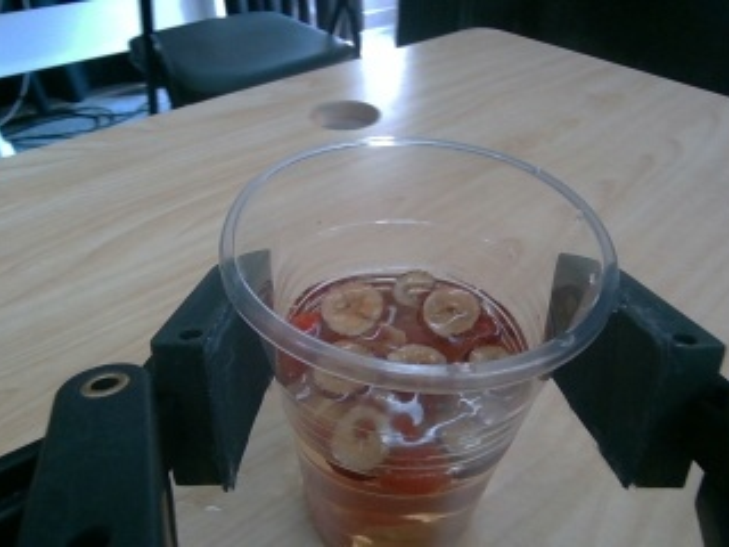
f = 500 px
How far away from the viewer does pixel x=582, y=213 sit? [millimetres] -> 95 millimetres.
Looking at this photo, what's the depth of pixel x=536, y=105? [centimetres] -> 35.8 centimetres.
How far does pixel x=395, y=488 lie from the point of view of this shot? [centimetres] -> 8.8 centimetres.
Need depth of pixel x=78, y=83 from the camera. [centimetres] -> 172.7 centimetres.
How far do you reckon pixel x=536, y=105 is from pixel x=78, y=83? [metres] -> 1.855 metres.
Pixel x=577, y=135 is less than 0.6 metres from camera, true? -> Yep.
